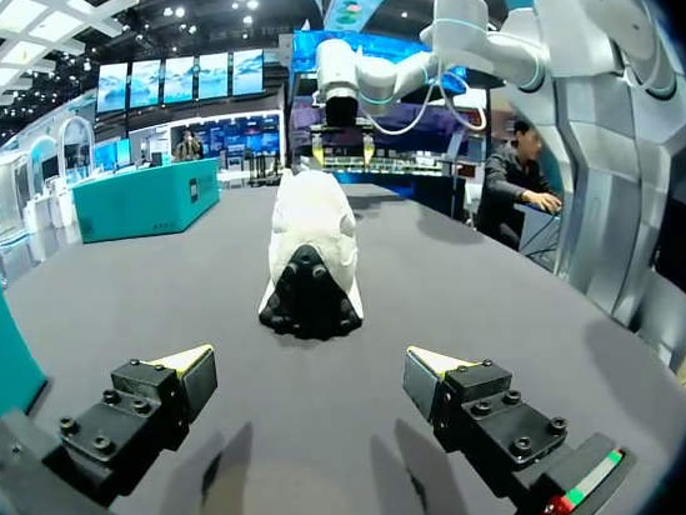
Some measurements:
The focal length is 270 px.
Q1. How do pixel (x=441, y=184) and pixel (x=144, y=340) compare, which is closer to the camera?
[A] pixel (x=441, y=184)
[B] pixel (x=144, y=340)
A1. B

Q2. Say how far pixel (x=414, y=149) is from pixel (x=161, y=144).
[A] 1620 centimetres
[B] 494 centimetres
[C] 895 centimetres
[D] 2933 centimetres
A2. B

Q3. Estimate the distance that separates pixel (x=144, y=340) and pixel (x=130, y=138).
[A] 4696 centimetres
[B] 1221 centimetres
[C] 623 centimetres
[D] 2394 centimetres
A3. C

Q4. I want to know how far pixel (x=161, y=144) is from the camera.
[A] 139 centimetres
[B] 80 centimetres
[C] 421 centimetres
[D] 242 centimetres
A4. C

